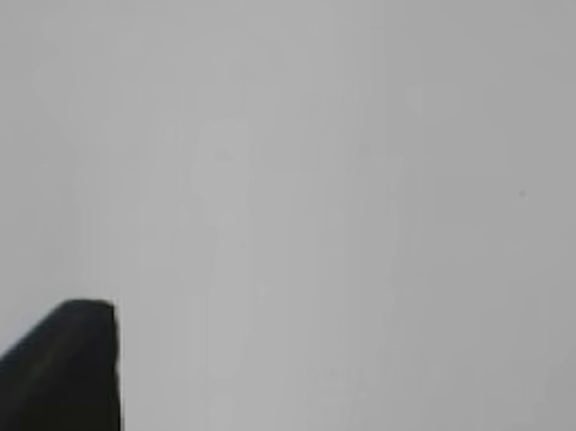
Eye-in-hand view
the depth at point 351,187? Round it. Point 351,187 sits about 41 cm away.
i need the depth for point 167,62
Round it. The camera is 45 cm from point 167,62.
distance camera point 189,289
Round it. The camera is 39 cm from point 189,289.
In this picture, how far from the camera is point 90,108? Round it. Depth: 44 cm.
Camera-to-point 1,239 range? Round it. It's roughly 41 cm from the lens.
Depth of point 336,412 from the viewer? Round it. Somewhere near 37 cm.
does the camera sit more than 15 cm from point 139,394 yes
